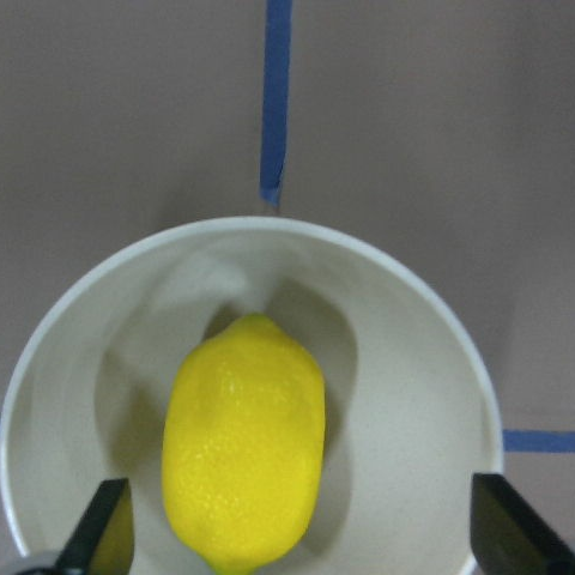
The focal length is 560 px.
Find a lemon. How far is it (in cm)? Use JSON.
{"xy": [242, 461], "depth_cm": 17.9}
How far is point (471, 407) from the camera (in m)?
0.172
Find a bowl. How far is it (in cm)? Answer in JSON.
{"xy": [412, 413], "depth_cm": 20.5}
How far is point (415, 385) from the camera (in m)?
0.201
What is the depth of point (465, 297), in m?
0.229
